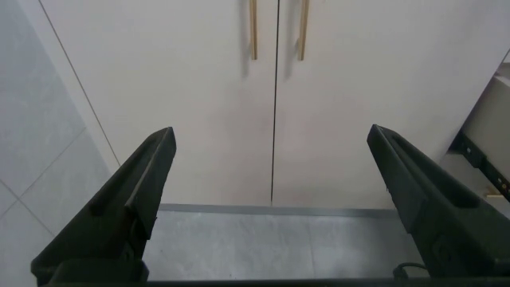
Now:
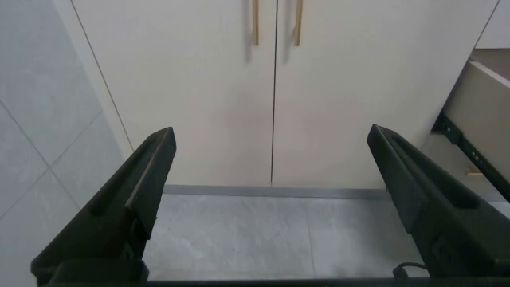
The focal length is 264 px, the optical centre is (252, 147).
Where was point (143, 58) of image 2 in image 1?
[127, 72]
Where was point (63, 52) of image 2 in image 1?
[35, 66]
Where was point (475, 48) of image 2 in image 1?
[503, 62]
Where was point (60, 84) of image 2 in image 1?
[32, 104]
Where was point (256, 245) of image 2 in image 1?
[255, 270]
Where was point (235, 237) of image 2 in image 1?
[232, 261]
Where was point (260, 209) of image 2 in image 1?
[259, 228]
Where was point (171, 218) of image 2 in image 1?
[164, 238]
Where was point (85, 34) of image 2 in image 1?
[61, 46]
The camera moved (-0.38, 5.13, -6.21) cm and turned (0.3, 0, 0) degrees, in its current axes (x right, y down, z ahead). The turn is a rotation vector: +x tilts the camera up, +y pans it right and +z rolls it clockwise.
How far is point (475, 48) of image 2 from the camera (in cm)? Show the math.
Match in image 1: (503, 62)
Lens distortion: small
Corrected for the turn = (503, 62) rotated by (-0.3, 0, 0) degrees = (503, 64)
Shift in x = 503 - 475 = 28 px
Pixels from centre = 503 - 252 = 251 px
Depth = (focal length * move right - pixels from centre * move ahead) / shift = (264 * (-0.38) - 251 * (-6.21)) / 28 = (-100.32 - (-1558.71)) / 28 = 1458.39 / 28 = 52.1 cm
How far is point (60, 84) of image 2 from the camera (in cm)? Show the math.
Match in image 1: (32, 104)
Lens distortion: small
Corrected for the turn = (32, 104) rotated by (-0.3, 0, 0) degrees = (32, 105)
Shift in x = 32 - 60 = -28 px
Pixels from centre = 32 - 252 = -220 px
Depth = (focal length * move right - pixels from centre * move ahead) / shift = (264 * (-0.38) - (-220) * (-6.21)) / (-28) = (-100.32 - 1366.2) / (-28) = -1466.52 / (-28) = 52.4 cm
